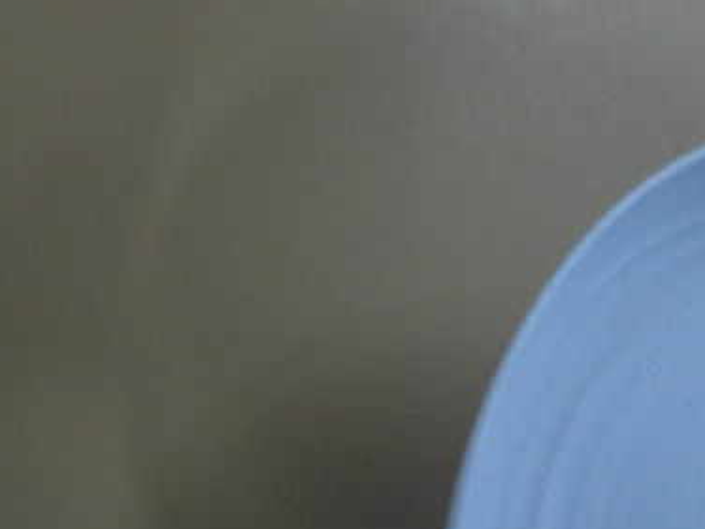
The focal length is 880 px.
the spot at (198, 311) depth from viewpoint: 0.246 m
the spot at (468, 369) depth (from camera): 0.267 m
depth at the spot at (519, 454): 0.192 m
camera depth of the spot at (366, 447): 0.255 m
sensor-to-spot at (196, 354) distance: 0.244 m
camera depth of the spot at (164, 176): 0.247 m
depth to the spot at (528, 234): 0.278 m
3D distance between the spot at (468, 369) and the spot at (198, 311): 0.083 m
